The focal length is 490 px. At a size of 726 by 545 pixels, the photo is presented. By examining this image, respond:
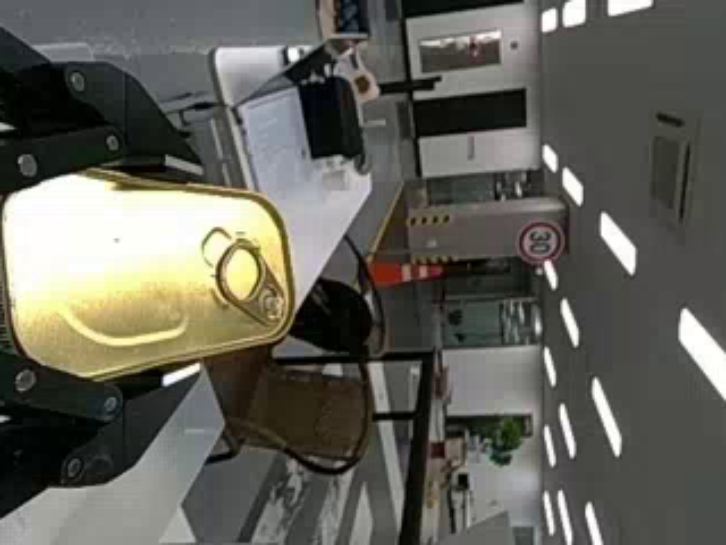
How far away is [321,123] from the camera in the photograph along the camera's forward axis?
131.7 centimetres

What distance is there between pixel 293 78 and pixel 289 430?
111.6cm

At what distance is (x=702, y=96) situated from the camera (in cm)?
312.5

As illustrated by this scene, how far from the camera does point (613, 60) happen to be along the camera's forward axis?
189.21 inches

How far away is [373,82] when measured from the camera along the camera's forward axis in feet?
6.068

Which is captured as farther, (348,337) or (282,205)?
(348,337)

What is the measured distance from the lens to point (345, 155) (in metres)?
1.336

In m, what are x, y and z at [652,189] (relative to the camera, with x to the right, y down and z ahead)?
(2.512, -0.723, 4.049)

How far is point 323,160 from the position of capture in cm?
147.7

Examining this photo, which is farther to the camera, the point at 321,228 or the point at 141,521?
the point at 321,228

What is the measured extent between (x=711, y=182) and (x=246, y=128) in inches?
131.18

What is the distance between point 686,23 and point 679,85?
411mm

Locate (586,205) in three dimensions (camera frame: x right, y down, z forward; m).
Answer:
(2.885, -0.868, 6.106)

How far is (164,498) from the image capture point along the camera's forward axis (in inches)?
15.66

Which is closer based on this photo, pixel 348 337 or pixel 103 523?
pixel 103 523

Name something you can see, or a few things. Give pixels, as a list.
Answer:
- tin (128, 266)

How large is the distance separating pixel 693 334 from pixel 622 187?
1882mm

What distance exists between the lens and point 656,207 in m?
3.968
